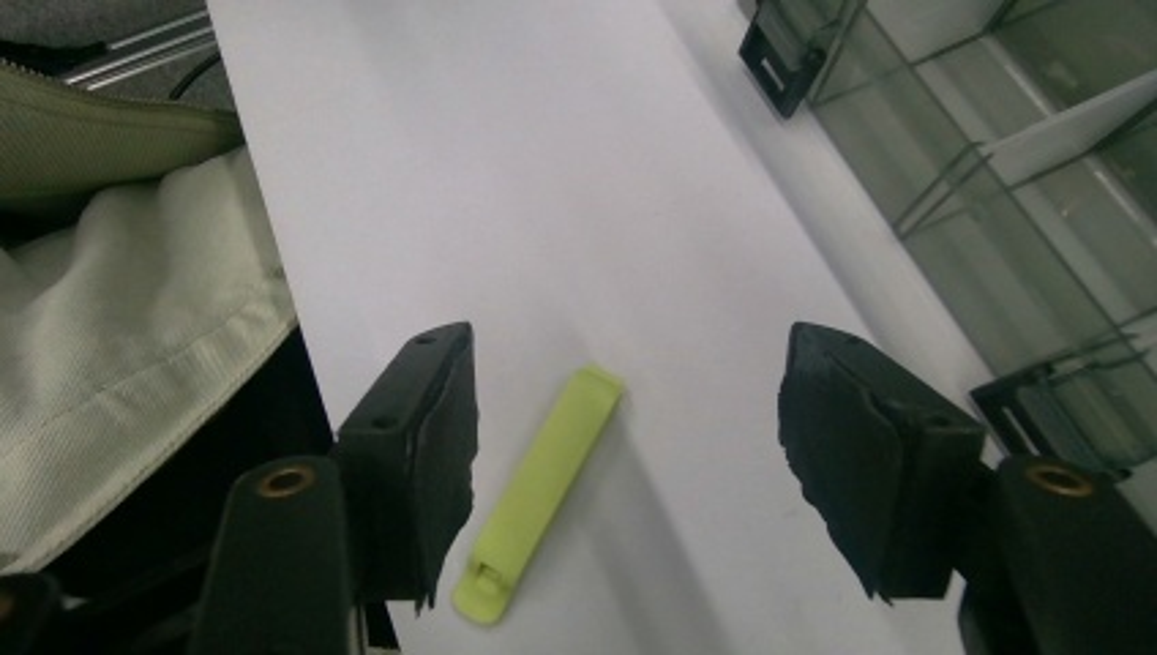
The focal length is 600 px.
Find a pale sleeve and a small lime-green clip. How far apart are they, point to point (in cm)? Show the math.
Pale sleeve: pixel (121, 328), depth ≈ 19.3 cm
Small lime-green clip: pixel (538, 492), depth ≈ 14.1 cm
Difference in the image plane ≈ 14.5 cm
Depth difference = 19.3 - 14.1 = 5.2 cm
Straight-line distance = sqrt(difference in the image plane^2 + depth difference^2) = sqrt(14.5^2 + 5.2^2) = 15.4 cm
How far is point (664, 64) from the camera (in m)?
0.189
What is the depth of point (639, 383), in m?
0.158
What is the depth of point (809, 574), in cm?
14.1
